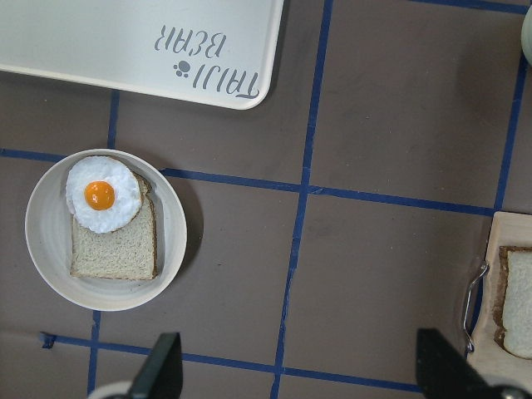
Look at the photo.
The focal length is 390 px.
the fried egg left/right from fingers	20.7 cm left
the plate at pixel (48, 218) left/right from fingers	28.8 cm left
the bread at pixel (512, 311) left/right from fingers	28.0 cm right
tool tip to the plate at pixel (48, 218) along axis	32.6 cm
the fried egg forward separation from fingertips along the gripper's axis	30.3 cm
